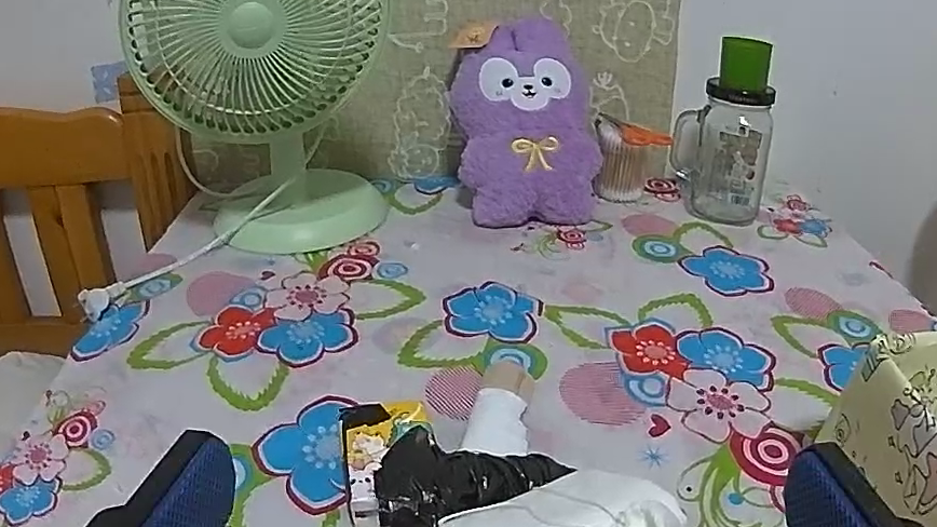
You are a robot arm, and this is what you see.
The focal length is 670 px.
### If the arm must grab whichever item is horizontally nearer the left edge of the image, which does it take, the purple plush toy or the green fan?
The green fan.

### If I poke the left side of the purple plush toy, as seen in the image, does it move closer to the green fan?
No.

